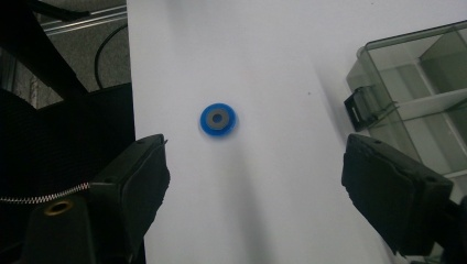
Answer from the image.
the blue disc located at (218,120) distance from lens ... 19.5 centimeters
width of the blue disc located at (218,120) ... 2.8 centimeters
